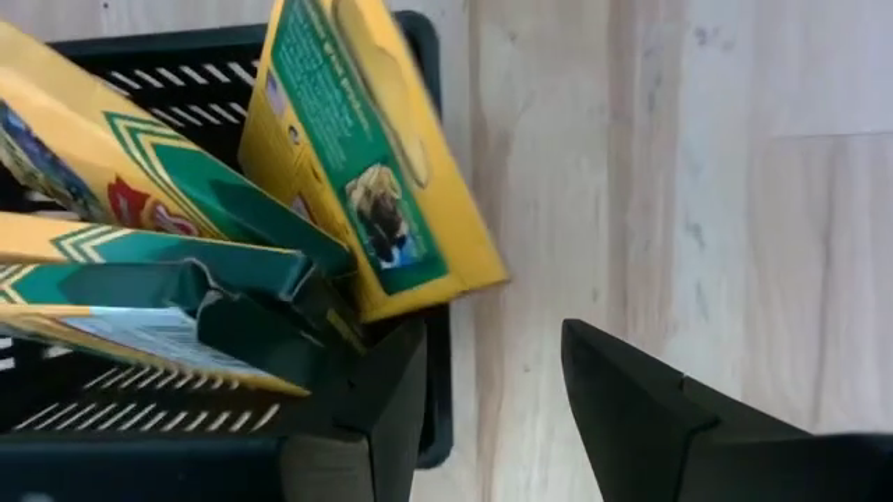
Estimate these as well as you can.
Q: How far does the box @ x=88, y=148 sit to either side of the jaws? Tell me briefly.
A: 8.6 cm to the left to line up with the box @ x=88, y=148.
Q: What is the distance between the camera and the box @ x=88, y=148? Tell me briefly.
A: That's 9.4 cm.
